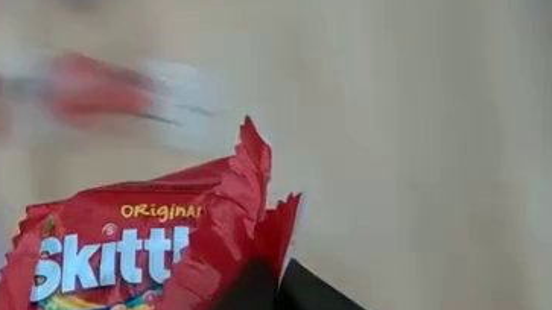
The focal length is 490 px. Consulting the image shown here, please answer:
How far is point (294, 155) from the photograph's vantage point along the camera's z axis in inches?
8.04

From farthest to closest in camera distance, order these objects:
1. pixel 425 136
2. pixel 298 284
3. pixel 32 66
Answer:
pixel 425 136
pixel 32 66
pixel 298 284

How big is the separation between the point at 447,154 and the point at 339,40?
66 mm

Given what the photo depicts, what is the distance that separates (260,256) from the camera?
106mm

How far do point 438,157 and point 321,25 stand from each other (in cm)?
7.4

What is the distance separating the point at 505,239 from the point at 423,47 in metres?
0.09

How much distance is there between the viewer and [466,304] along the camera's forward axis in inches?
7.94

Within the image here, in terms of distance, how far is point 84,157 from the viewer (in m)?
0.19

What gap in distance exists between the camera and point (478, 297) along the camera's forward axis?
0.20m

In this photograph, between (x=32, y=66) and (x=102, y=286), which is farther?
(x=32, y=66)

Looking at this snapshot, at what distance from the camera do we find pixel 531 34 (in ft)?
0.75

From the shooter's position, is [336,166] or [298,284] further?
[336,166]

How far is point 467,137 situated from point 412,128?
23mm

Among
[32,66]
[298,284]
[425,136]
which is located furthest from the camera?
[425,136]

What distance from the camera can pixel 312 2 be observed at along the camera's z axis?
21.8cm

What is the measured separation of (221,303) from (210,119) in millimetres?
131

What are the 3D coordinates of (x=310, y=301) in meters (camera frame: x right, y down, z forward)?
(0.006, 0.024, 0.081)

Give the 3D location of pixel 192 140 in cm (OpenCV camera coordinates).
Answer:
(-3.5, -0.6, 20.0)

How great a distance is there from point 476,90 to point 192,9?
0.411ft

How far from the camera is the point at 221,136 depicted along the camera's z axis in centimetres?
20.2

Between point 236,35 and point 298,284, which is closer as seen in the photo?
point 298,284

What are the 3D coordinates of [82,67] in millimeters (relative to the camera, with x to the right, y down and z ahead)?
(-80, -36, 198)

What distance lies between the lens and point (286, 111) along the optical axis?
207 millimetres
